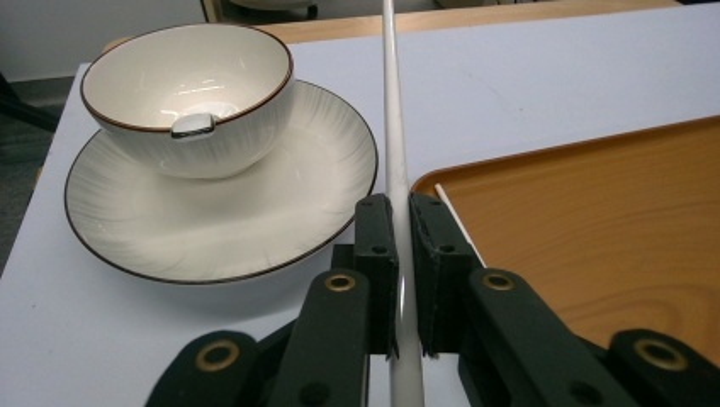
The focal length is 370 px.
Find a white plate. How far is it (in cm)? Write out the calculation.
Pixel: (180, 231)
Edge pixels: (74, 229), (375, 154)
Size in pixels = sqrt((375 - 74)^2 + (229 - 154)^2) = 310 px
True size ≈ 16.7 cm
Depth = focal length * true size / size in pixels = 370 * 16.7 / 310 = 19.9 cm
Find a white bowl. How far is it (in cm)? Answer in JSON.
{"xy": [185, 90], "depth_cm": 24.7}
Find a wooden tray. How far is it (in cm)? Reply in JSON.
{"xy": [588, 216], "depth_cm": 24.2}
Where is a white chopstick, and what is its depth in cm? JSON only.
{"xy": [438, 187], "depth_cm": 24.6}
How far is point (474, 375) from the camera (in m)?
0.07
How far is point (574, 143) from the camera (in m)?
0.28
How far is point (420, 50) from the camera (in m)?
0.38
